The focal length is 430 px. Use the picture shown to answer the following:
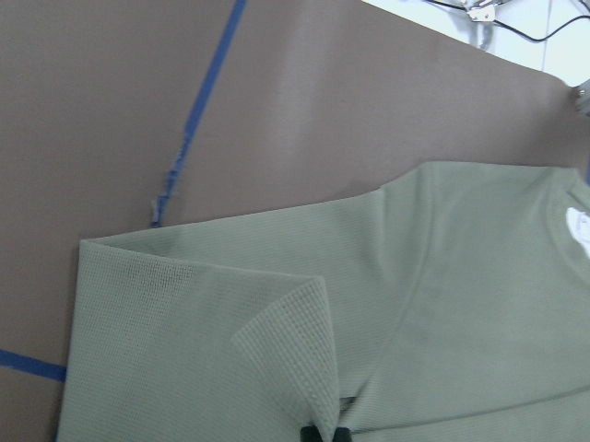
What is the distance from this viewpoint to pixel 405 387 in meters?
0.339

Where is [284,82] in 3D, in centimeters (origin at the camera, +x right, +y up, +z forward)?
(-1.0, 12.6, 38.3)

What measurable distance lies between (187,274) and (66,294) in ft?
0.278

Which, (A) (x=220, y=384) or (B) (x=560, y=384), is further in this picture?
(B) (x=560, y=384)

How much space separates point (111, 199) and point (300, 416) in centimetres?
23.4

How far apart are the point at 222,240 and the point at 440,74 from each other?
268mm

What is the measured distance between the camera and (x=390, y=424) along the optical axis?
33.0 centimetres

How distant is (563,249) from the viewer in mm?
401

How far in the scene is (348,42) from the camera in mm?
407

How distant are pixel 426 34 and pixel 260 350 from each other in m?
0.370

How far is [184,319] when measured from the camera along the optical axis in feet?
1.036

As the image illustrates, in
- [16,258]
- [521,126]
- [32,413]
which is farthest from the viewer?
[521,126]

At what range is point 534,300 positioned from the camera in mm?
381

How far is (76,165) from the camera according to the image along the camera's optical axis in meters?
0.330

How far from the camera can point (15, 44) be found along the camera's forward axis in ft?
1.123

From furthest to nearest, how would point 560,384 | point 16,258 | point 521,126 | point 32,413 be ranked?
point 521,126 → point 560,384 → point 16,258 → point 32,413

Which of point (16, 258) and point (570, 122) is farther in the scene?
point (570, 122)

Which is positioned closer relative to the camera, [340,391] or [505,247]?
[340,391]

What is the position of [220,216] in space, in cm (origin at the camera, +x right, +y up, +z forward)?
(-6.0, 0.5, 34.3)

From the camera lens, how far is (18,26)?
0.347 m

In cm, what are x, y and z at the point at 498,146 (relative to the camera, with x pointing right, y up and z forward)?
(19.5, 7.4, 41.3)

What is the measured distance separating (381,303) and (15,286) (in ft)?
0.895

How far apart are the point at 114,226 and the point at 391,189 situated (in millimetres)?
230
